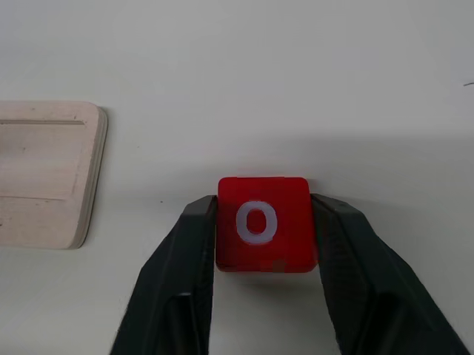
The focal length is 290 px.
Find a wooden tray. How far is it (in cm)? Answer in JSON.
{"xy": [52, 140], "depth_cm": 12.9}
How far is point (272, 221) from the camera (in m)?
0.093
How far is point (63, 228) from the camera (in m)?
0.118
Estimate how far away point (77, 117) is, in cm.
13.0
